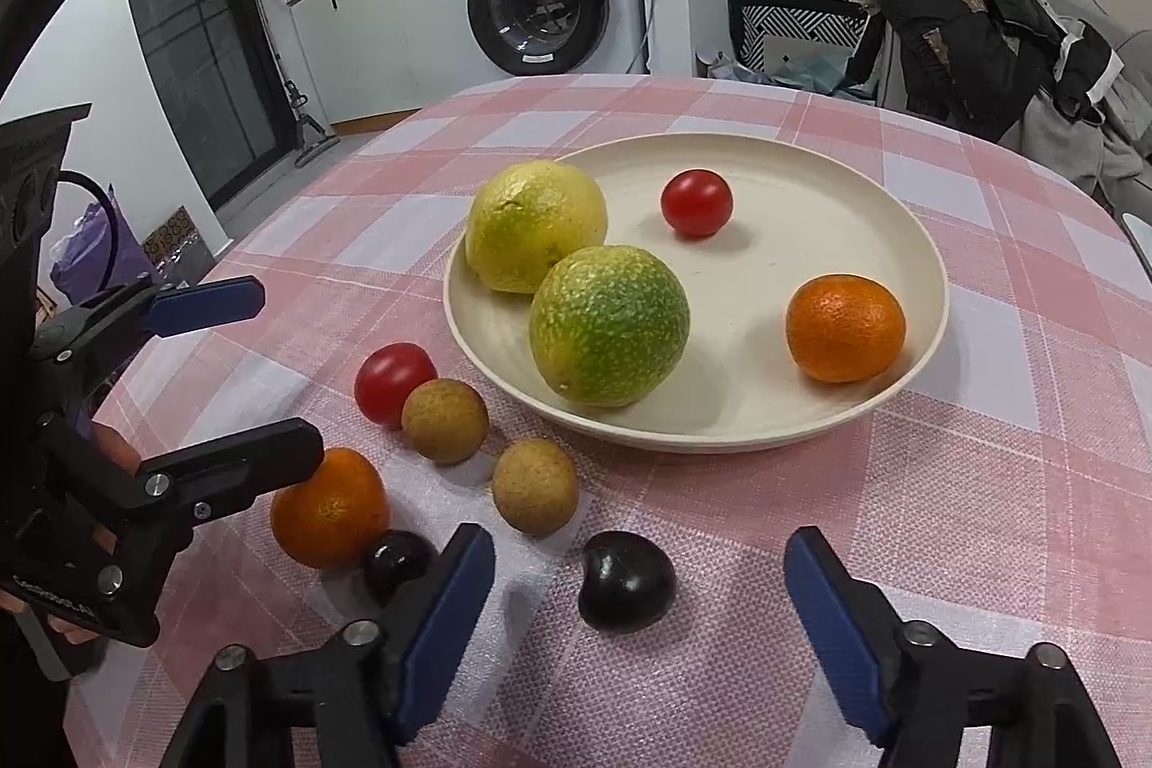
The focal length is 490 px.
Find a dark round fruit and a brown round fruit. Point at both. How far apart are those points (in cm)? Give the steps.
Dark round fruit: pixel (630, 578), depth ~ 11.3 cm
Brown round fruit: pixel (444, 416), depth ~ 14.5 cm
Gap in the image plane ~ 7.0 cm
Depth gap = 14.5 - 11.3 = 3.2 cm
Total distance = sqrt(gap in the image plane**2 + depth gap**2) = sqrt(7.0**2 + 3.2**2) = 7.7 cm
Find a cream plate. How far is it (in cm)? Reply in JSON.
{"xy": [807, 218], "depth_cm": 21.7}
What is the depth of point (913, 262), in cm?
17.6
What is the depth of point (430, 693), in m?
0.068
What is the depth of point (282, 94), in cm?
167.0
